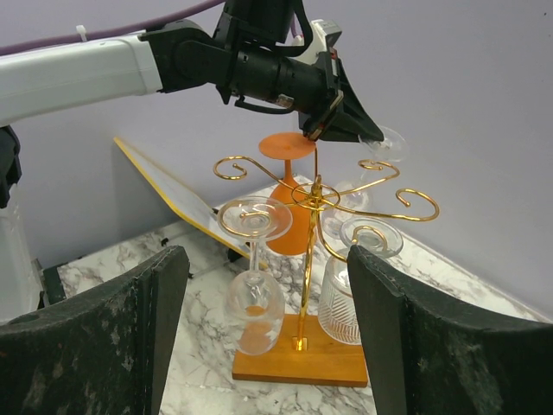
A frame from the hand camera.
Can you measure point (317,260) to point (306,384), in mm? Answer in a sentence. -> The Euclidean distance from point (317,260) to point (306,384) measures 286 mm.
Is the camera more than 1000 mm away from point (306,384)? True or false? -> False
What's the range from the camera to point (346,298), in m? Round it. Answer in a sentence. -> The camera is separated from point (346,298) by 0.31 m.
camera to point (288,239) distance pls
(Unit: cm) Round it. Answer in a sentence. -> From the viewpoint of this photo, point (288,239) is 51 cm away.
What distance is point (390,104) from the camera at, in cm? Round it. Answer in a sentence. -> The estimated depth of point (390,104) from the camera is 75 cm.
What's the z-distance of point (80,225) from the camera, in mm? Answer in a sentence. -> Point (80,225) has a depth from the camera of 768 mm.
